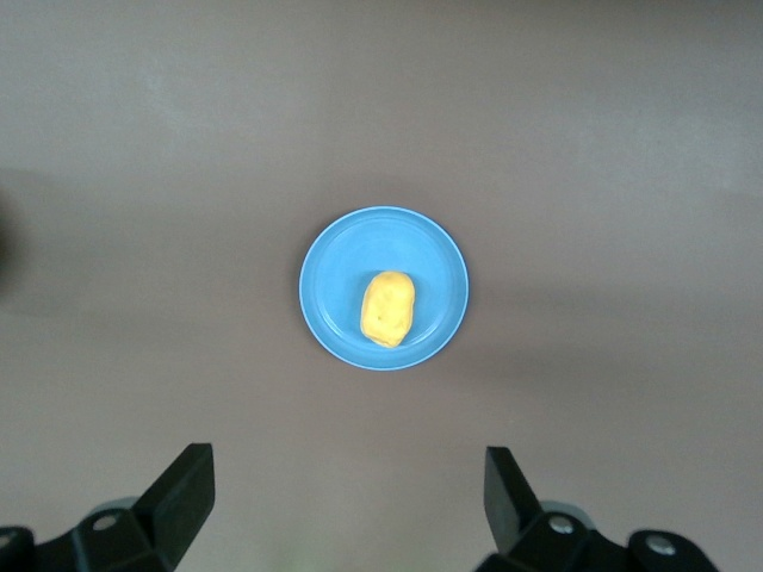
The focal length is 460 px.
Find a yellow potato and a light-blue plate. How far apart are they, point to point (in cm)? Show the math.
Yellow potato: at (390, 292), depth: about 52.0 cm
Light-blue plate: at (372, 241), depth: about 54.6 cm
Gap in the image plane: about 6.4 cm
Depth gap = 54.6 - 52.0 = 2.6 cm
Straight-line distance = sqrt(gap in the image plane^2 + depth gap^2) = sqrt(6.4^2 + 2.6^2) = 6.9 cm
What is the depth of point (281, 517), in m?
0.634
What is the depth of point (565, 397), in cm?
59.4
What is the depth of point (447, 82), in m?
0.513
